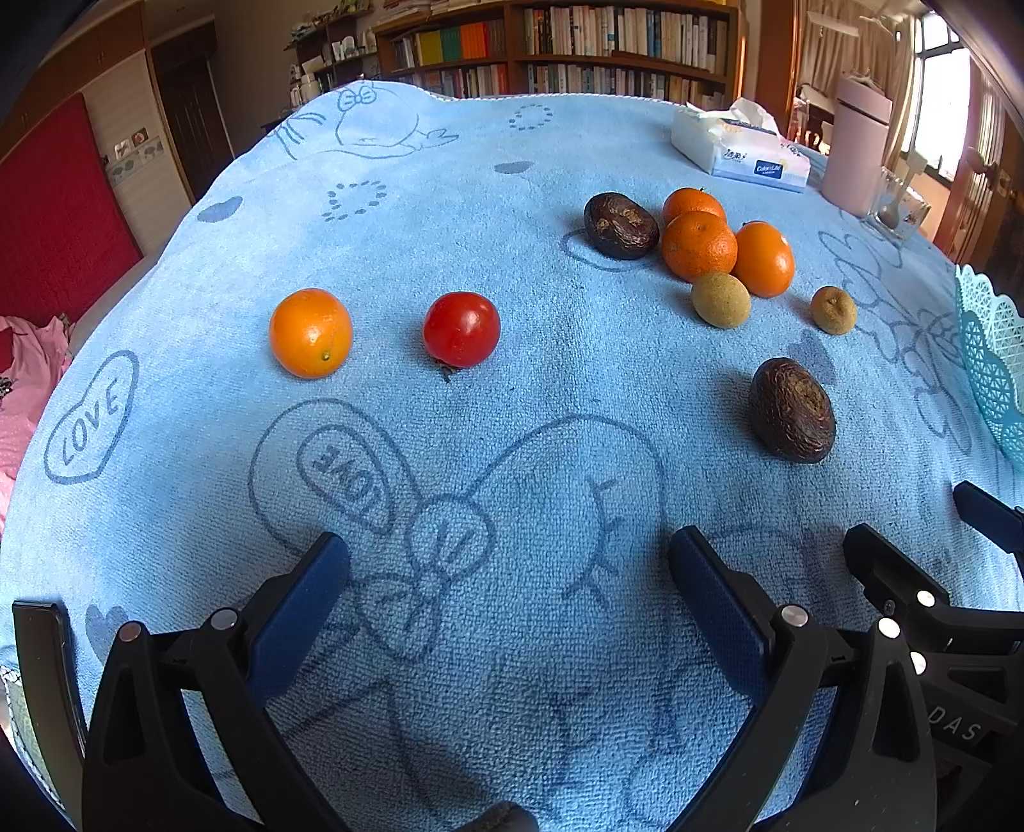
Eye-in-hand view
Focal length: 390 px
Prompt: For a two-finger grasp, how wide is the red tomato located at column 461, row 328, in centimeters? Number only.
Response: 2.8

Prompt: How far do you reckon the dark wrinkled fruit located at column 792, row 409 is from the small orange fruit located at column 310, row 333, in centimeters? Number only.
Response: 17.6

Prompt: Need to know the nearer one: the dark wrinkled fruit located at column 792, row 409 or the small orange fruit located at column 310, row 333.
Response: dark wrinkled fruit

Prompt: From this vantage point, how far off is the red tomato located at column 461, row 328, in centimeters? Number only.
Response: 13.4

